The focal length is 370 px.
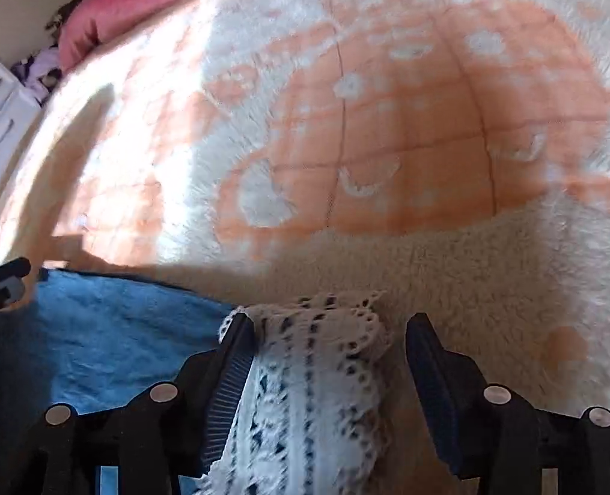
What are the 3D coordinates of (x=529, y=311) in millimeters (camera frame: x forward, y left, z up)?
(108, -76, -22)

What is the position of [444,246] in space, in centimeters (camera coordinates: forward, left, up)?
(13.6, -5.4, 0.0)

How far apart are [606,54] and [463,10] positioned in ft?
0.339

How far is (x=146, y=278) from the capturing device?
220mm

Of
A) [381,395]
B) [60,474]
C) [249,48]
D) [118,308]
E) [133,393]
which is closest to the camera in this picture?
[60,474]

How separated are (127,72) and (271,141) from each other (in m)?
0.435

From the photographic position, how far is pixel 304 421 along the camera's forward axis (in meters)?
0.111

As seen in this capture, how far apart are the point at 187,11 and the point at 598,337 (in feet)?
2.252

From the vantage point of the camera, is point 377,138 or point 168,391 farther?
point 377,138

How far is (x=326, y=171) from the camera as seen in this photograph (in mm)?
187

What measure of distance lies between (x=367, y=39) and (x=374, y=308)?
7.77 inches

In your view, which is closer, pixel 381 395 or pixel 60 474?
pixel 60 474

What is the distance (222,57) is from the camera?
330 millimetres

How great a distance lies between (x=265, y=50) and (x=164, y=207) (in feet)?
0.545

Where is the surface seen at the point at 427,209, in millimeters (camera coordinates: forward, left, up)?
(148, -51, 16)

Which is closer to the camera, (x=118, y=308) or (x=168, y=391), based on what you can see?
(x=168, y=391)

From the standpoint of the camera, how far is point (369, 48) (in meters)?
0.223

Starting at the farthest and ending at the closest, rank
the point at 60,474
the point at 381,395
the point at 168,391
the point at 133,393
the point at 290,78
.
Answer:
1. the point at 290,78
2. the point at 133,393
3. the point at 381,395
4. the point at 168,391
5. the point at 60,474

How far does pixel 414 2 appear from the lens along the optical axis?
228 millimetres

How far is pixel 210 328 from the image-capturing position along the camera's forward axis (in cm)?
16.0

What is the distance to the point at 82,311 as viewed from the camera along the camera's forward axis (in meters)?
0.228

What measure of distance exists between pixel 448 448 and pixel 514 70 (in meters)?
0.182

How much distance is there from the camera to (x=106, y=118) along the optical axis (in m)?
0.423
